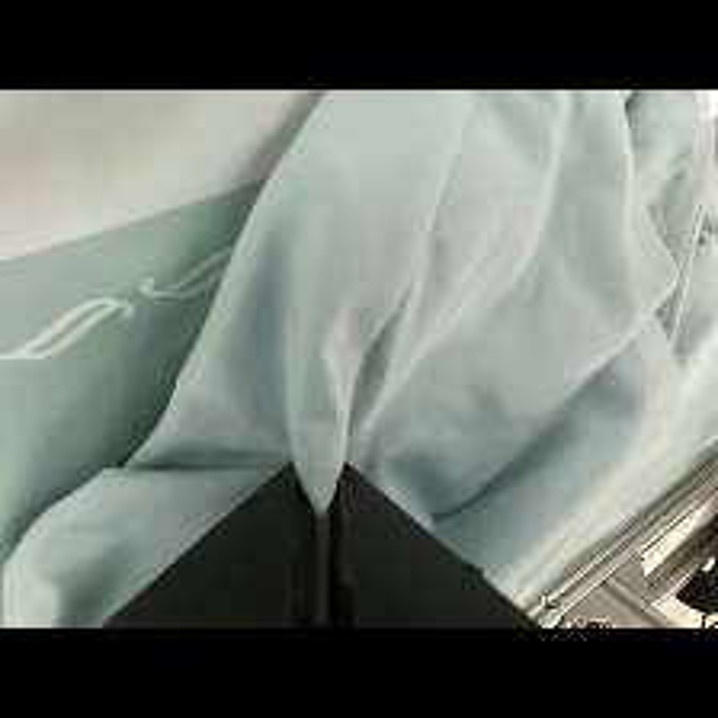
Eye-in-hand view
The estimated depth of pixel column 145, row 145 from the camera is 158 mm.
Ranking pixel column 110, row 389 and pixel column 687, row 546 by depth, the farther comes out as pixel column 687, row 546.
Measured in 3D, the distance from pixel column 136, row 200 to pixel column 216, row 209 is 21 mm.
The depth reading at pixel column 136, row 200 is 163 mm.
